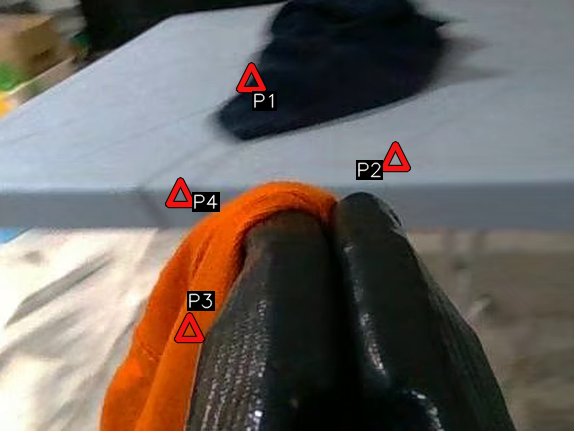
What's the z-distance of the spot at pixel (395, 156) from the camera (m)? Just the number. 0.420
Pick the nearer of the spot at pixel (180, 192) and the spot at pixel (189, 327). spot at pixel (189, 327)
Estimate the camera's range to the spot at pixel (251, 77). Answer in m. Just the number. 0.499
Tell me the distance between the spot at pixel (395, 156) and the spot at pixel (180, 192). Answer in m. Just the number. 0.168
